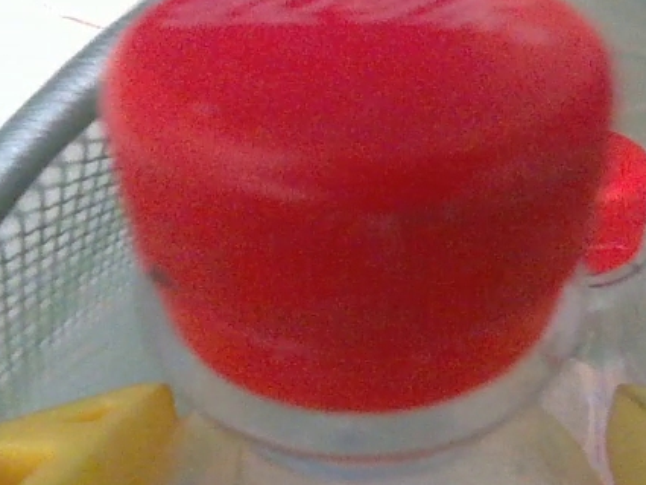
What's the depth of the spot at pixel (34, 231) in this frame? A rough figure will do. 84 millimetres
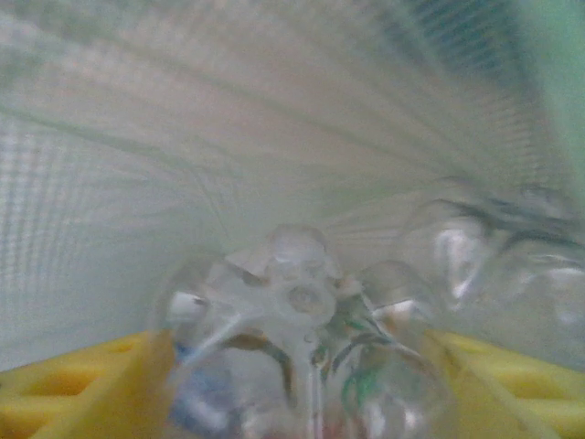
What's the depth of the spot at pixel (66, 417) in this frame? A rough figure will do. 56 millimetres
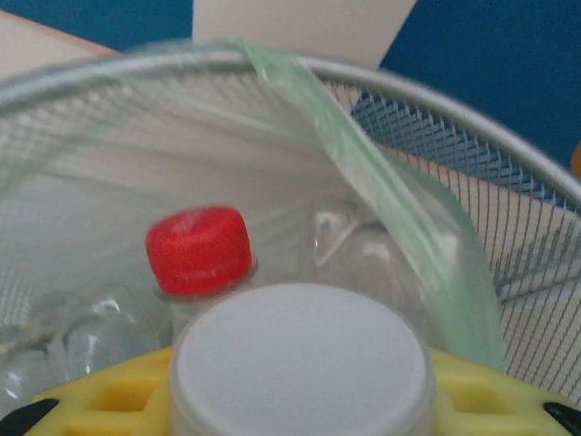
What's the depth of the spot at pixel (275, 133) in this frame? A rough figure will do. 130 millimetres
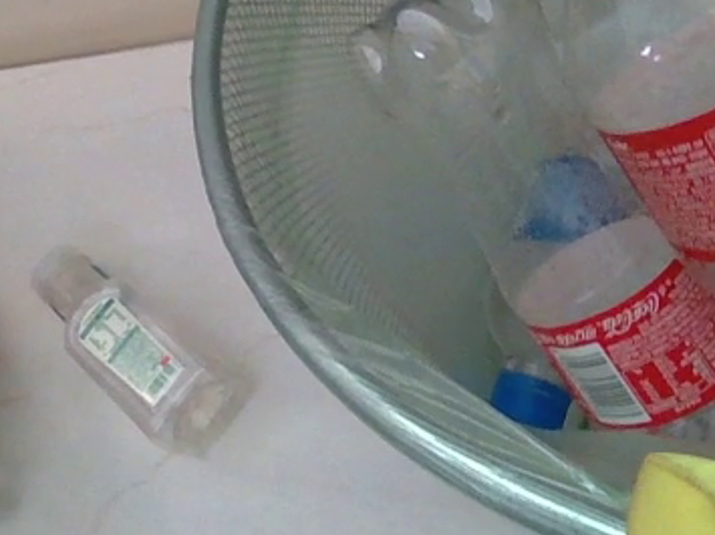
What's the depth of the spot at pixel (67, 306) in this frame? A rough figure will do. 474 millimetres
